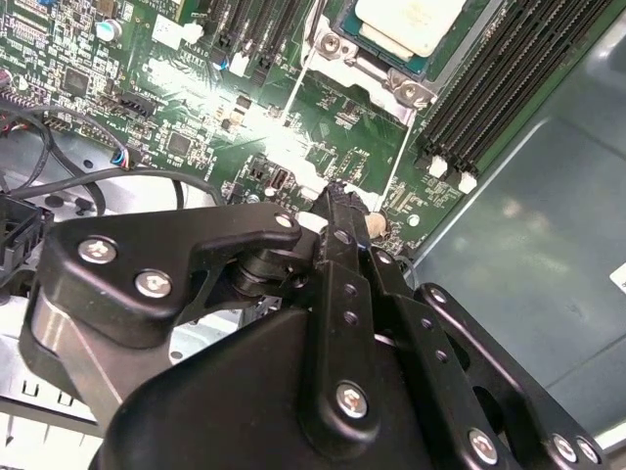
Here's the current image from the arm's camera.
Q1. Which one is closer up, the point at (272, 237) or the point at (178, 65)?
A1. point at (272, 237)

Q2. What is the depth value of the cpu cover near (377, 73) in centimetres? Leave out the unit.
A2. 19.1

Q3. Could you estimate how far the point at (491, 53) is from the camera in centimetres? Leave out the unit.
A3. 18.9

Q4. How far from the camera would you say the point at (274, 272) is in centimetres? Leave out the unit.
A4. 11.1

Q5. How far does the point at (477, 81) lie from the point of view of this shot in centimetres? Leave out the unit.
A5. 19.7

